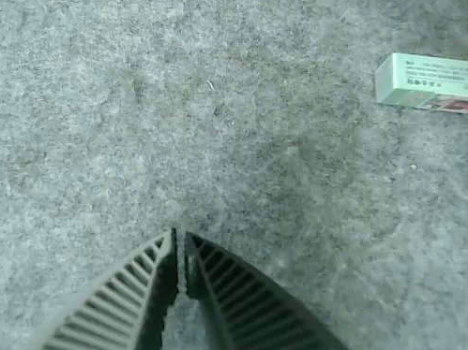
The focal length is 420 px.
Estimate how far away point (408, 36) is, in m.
0.192
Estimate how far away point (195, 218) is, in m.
0.160
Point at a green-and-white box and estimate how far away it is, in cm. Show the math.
Location: (445, 86)
Opposite edges: (442, 110), (447, 59)
Size in pixels = √((447 - 442)² + (110 - 59)²) = 51 px
Actual size ≈ 2.1 cm
Distance = focal length · actual size / size in pixels = 420 · 2.1 / 51 = 17.3 cm
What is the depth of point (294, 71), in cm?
18.2
